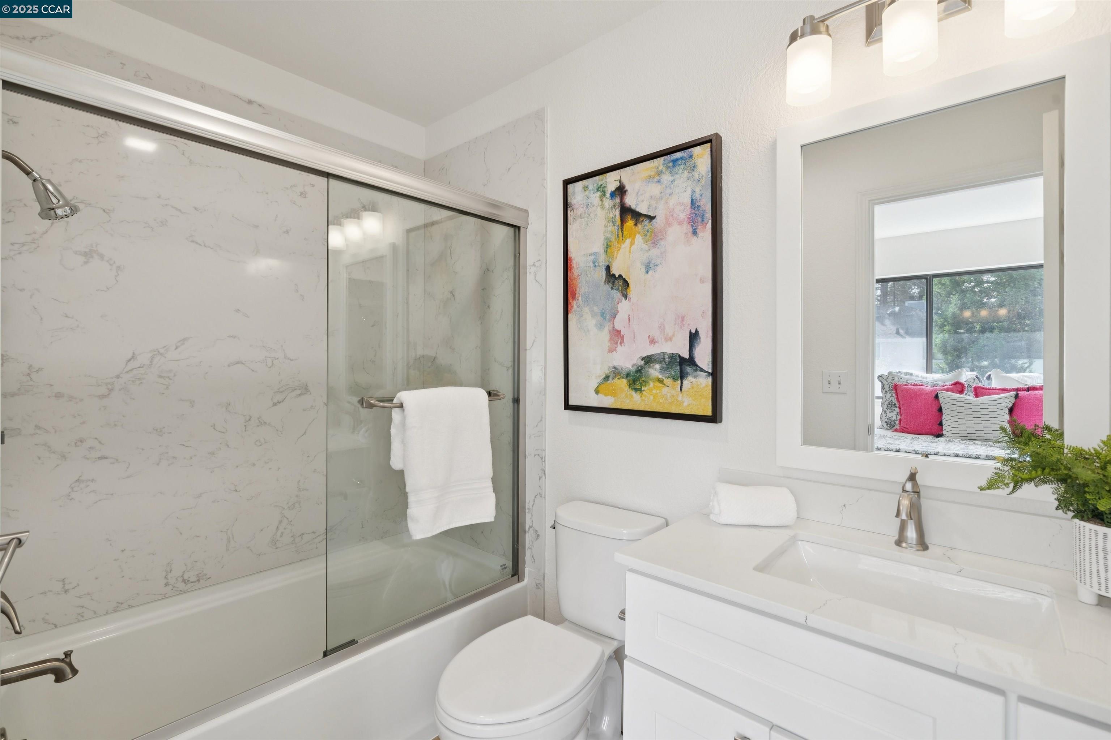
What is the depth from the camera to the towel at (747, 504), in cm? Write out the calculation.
Edges: (710, 502), (796, 509)
Actual span across the line of sight ≈ 22.1 cm
Apparent span = √((796 - 710)² + (509 - 502)²) = 86 px
Focal length ≈ 490 px
Depth = focal length · actual span / apparent span = 490 · 22.1 / 86 = 125.9 cm
